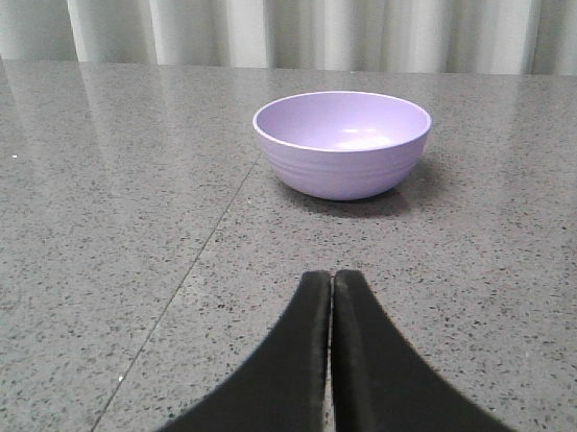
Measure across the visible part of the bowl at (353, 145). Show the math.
Real span ≈ 11.4 cm
Edges: (260, 145), (424, 145)
Span in pixels = 424 − 260 = 164 px
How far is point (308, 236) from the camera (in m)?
0.343
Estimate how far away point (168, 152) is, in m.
0.471
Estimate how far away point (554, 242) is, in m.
0.337
